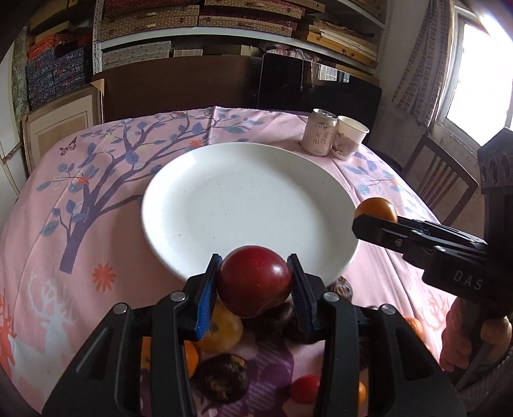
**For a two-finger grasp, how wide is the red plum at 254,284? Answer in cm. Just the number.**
3.9

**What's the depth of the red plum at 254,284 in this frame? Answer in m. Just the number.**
0.087

